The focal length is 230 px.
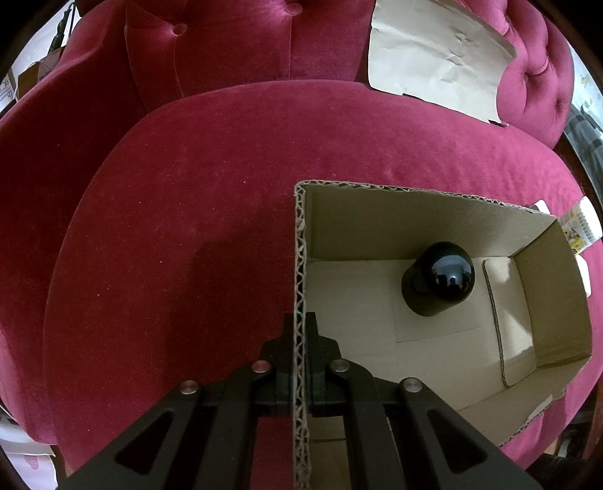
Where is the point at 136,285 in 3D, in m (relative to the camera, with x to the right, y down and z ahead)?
(-0.118, 0.018, 0.141)

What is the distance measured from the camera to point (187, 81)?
0.272 m

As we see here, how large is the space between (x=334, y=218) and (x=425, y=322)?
0.298 ft

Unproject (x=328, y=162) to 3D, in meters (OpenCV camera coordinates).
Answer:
(0.027, -0.085, 0.189)

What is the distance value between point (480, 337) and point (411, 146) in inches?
7.60

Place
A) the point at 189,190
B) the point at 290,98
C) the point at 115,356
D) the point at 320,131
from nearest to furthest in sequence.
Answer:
1. the point at 115,356
2. the point at 189,190
3. the point at 320,131
4. the point at 290,98

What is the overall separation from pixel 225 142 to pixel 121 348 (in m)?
0.206

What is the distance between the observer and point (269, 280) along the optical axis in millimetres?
143

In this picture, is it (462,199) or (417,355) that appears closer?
(462,199)

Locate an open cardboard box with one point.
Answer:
(542,301)

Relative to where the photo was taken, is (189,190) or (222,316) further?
(189,190)

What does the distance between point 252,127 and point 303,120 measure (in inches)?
2.19

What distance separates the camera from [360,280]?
0.467ft

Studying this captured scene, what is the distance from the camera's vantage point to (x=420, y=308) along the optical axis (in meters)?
0.126

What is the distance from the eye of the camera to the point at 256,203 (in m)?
0.169

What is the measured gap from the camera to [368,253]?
0.141 m

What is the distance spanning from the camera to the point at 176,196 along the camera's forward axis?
6.92 inches

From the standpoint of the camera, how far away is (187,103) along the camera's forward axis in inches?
10.41
